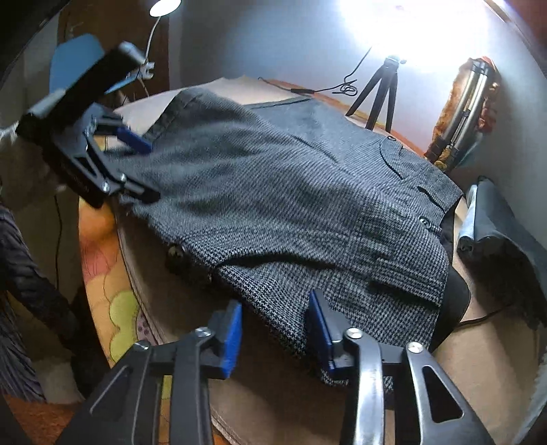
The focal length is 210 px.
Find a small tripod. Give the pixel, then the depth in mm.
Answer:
(379, 92), 324 mm

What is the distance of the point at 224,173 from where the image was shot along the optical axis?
0.669 feet

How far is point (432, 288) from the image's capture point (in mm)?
116

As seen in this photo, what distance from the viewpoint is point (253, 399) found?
0.347 feet

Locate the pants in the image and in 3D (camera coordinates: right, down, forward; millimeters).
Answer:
(308, 205), at (28, -25, 180)

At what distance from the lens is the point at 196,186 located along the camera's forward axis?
0.195 meters

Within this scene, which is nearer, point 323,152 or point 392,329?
point 392,329

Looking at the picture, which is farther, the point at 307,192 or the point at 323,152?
the point at 323,152

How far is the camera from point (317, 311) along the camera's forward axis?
0.098 metres

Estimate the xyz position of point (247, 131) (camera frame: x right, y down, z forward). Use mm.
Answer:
(-34, -128, 239)

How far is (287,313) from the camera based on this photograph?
0.117 m

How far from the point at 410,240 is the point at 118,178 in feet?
0.783

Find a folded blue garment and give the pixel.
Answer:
(496, 233)

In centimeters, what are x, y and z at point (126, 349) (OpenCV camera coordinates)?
(-10.3, 7.9, 10.6)

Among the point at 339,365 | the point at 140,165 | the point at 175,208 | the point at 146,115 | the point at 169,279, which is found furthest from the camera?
the point at 146,115

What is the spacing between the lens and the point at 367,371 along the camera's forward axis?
0.055 m

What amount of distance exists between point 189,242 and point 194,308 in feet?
0.152

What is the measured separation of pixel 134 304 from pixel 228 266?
8.1 centimetres

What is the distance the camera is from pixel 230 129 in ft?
0.794

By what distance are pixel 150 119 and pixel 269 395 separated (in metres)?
0.470
